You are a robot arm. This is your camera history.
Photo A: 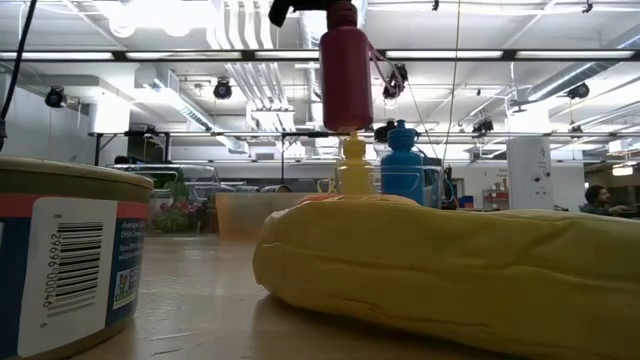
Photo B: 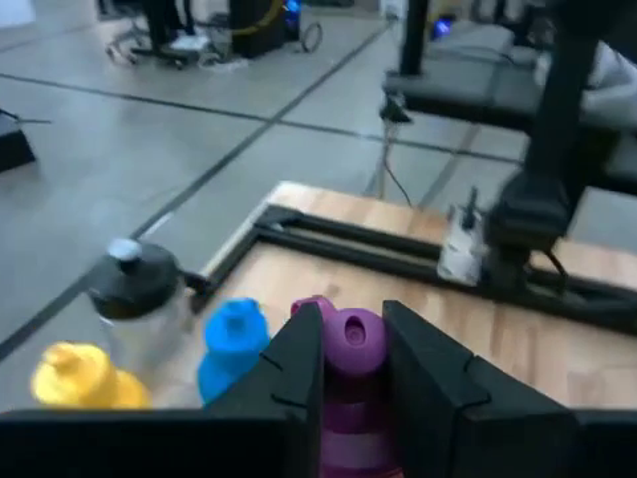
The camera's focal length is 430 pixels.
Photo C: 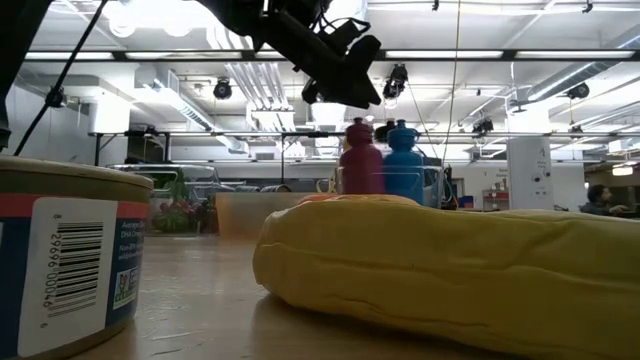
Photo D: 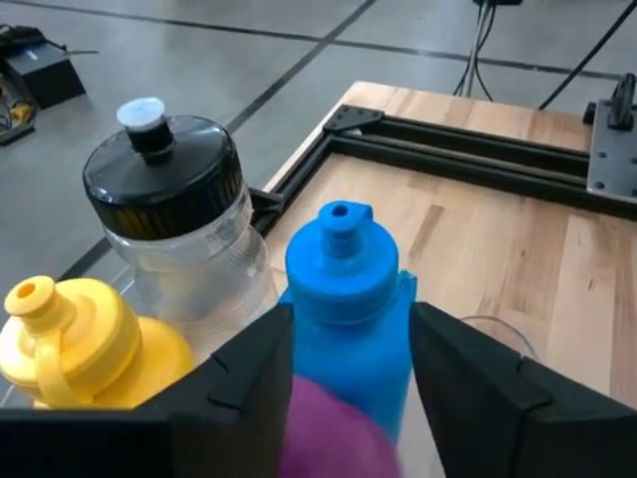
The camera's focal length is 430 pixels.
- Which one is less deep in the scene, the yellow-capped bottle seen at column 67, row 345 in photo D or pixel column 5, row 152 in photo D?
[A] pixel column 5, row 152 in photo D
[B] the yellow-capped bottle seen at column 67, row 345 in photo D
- [B]
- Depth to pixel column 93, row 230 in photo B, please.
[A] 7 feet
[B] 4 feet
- [A]
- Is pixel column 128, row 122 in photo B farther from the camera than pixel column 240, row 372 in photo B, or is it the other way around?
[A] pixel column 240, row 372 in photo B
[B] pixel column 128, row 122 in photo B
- [B]
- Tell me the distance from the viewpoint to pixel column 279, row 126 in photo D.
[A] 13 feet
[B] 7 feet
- [B]
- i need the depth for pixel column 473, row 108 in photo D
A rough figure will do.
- 2 feet
